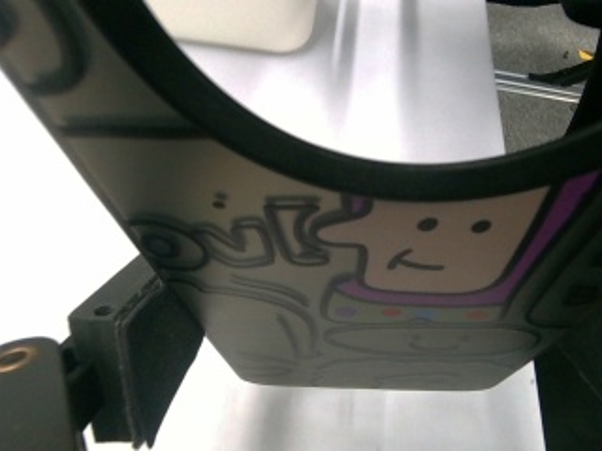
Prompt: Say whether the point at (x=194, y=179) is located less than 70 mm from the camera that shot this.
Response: yes

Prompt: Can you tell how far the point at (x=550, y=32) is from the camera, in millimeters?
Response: about 1387 mm

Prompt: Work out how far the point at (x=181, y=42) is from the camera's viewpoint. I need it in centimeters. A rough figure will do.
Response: about 25 cm

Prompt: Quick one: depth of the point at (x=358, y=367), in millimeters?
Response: about 102 mm

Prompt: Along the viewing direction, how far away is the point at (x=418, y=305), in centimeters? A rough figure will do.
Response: about 7 cm

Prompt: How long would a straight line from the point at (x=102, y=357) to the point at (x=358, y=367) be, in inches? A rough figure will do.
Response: about 2 in

